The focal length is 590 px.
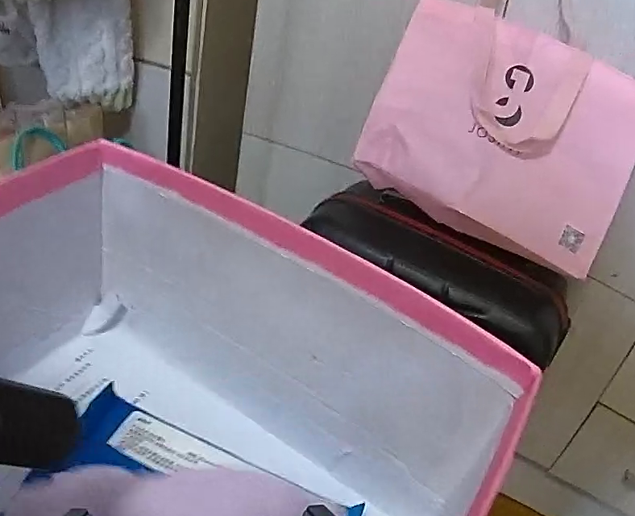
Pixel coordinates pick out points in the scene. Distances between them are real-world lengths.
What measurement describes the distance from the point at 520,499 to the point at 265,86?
0.87 metres

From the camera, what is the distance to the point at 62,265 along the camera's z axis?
260 millimetres

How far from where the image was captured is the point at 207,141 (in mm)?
1141

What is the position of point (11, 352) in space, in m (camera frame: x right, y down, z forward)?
(-0.141, 0.041, 0.251)

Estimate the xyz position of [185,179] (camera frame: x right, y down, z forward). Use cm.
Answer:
(-5.2, -3.2, 23.8)

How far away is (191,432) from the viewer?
25.9 centimetres

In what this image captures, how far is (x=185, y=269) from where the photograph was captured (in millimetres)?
256

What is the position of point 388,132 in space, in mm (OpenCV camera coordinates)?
(89, -154, 725)

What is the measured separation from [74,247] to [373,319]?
14.2cm

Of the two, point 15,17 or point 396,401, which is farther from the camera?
point 15,17

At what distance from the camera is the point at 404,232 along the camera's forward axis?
74.1 cm

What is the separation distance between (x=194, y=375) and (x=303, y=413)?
0.06 meters

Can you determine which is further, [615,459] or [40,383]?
[615,459]

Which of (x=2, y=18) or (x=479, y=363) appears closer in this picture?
(x=479, y=363)

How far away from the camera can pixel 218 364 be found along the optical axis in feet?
0.89

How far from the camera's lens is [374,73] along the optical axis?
836 millimetres

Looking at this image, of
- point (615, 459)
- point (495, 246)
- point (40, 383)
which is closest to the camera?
point (40, 383)

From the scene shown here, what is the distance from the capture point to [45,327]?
26.6 centimetres

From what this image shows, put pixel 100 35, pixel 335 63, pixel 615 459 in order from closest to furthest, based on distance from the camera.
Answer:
pixel 335 63
pixel 615 459
pixel 100 35

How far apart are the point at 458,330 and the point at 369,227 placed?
54.8 cm

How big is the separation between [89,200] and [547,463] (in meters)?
0.98

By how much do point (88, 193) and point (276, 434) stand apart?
0.14 meters

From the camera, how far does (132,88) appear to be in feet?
3.75
